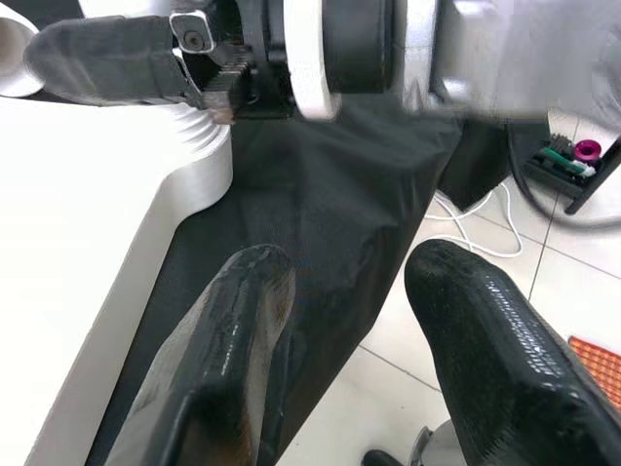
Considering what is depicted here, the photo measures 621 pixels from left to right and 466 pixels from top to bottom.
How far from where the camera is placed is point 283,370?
0.490 ft

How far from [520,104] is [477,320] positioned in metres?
0.07

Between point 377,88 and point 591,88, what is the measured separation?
5.4 cm

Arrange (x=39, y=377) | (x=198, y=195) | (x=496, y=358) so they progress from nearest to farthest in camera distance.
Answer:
(x=496, y=358), (x=39, y=377), (x=198, y=195)

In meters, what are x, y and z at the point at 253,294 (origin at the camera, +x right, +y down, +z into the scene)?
(-0.010, 0.011, 0.072)

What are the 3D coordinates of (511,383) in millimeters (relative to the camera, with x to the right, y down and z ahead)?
(30, 22, 58)

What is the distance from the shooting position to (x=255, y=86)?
122 millimetres

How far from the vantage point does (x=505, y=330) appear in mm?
62

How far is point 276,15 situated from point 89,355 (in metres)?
0.12

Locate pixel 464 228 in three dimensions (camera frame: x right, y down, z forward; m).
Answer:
(0.404, -0.013, 1.026)

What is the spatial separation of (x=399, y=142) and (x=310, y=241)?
93 mm

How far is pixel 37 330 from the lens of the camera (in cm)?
12.6

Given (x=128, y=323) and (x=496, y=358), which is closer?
(x=496, y=358)

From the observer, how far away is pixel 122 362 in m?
0.15

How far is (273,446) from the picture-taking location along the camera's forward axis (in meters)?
0.13

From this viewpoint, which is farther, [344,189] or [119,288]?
[344,189]

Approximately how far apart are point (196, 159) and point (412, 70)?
10.1 cm

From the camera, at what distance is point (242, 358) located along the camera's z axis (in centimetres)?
6.1

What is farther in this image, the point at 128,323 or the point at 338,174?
the point at 338,174

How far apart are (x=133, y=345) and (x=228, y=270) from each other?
3.72 inches

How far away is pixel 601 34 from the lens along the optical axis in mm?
87

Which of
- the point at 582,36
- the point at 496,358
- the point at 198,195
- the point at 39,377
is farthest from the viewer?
the point at 198,195

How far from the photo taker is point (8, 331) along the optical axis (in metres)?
0.13
